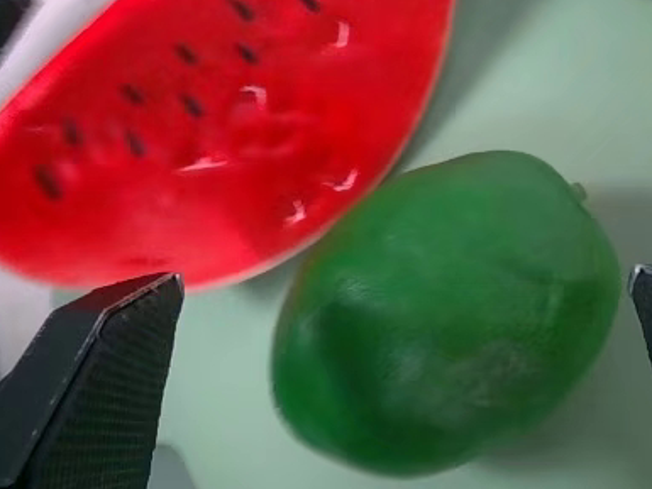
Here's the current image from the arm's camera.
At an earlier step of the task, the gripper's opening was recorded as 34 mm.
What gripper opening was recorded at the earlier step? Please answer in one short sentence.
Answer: The recorded gripper opening was 34 mm.
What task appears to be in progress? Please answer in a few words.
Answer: Picking up imitation fruit
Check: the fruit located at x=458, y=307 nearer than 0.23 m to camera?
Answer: yes
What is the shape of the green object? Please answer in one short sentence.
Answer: The green object has a rounded, roughly oval shape.
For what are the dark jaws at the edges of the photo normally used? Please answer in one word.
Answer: Gripping
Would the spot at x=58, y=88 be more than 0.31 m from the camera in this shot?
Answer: no
